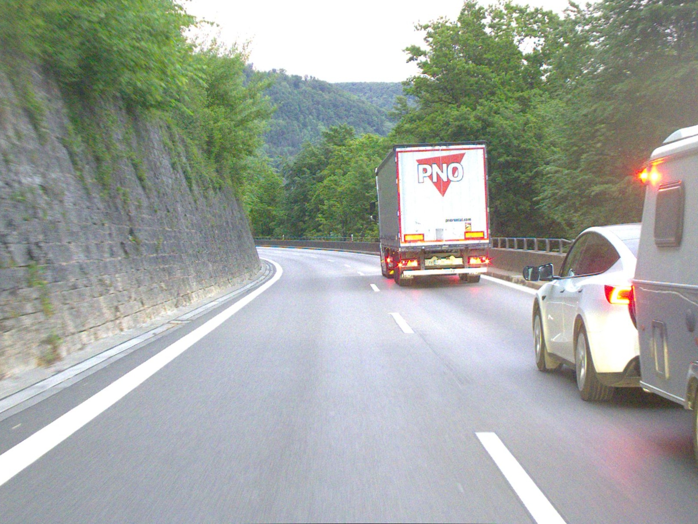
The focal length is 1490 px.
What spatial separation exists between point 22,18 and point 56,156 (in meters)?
2.23

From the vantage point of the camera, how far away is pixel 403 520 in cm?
816

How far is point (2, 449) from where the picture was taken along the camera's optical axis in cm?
1101

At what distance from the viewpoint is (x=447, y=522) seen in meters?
8.01

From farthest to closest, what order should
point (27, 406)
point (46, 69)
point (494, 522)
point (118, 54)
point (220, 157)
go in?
point (220, 157), point (118, 54), point (46, 69), point (27, 406), point (494, 522)

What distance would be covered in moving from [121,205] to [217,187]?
72.5 feet

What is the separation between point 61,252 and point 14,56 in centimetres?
297

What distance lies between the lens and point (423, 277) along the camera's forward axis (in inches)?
1685

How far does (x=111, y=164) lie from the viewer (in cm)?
2743

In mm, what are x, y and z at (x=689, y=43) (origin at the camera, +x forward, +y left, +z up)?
(67471, -15405, 9841)

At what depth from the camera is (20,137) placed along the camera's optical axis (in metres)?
20.2

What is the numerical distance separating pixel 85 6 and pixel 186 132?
19809 millimetres

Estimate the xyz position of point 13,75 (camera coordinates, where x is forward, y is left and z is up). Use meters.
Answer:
(20.76, 4.65, 2.56)

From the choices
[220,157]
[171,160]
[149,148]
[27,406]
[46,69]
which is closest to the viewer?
[27,406]

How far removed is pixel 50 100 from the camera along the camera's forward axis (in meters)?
23.3

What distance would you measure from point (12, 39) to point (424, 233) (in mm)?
20549

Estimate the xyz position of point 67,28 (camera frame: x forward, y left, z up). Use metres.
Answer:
(23.76, 4.47, 3.68)

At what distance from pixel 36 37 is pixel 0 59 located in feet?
5.62

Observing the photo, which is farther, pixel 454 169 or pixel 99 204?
pixel 454 169

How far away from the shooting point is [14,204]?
60.8 feet

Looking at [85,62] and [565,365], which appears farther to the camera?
[85,62]

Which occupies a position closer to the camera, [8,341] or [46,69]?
[8,341]

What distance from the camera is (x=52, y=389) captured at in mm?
15733
